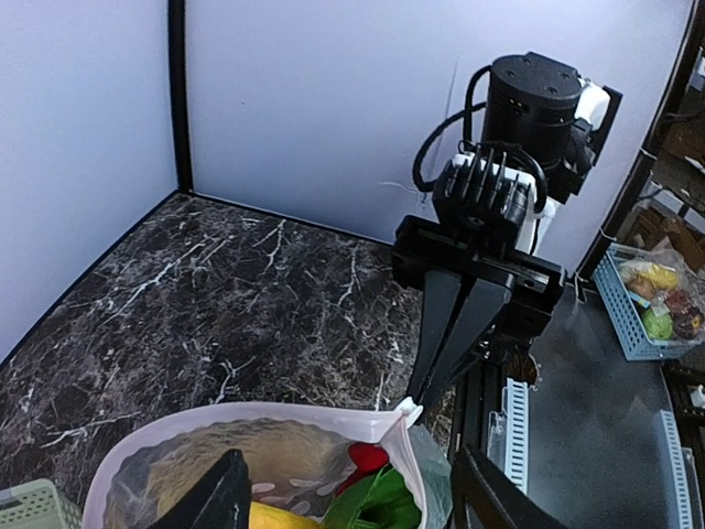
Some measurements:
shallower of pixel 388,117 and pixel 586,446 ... pixel 586,446
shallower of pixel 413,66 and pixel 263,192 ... pixel 413,66
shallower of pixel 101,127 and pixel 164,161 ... pixel 101,127
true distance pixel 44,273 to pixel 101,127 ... 298 millimetres
